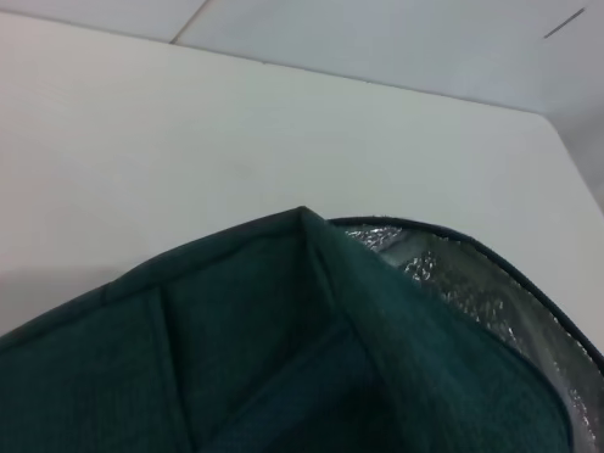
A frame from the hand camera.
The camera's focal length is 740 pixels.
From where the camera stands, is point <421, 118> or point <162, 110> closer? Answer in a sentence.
The nearer one is point <162, 110>.
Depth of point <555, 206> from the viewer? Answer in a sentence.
I'd say 81.7 centimeters.
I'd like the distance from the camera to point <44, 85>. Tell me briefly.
About 41.5 centimeters from the camera.
